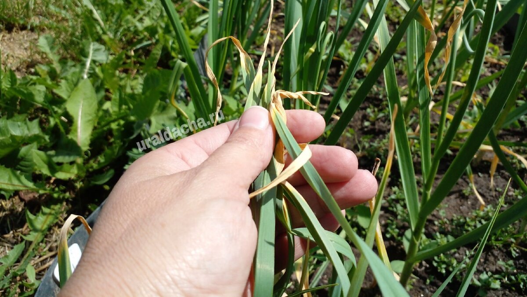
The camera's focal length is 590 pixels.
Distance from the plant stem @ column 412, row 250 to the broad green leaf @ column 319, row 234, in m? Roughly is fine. 0.16
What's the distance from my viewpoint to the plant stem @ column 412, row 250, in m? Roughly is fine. 0.46
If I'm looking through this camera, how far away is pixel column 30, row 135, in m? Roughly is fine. 0.57
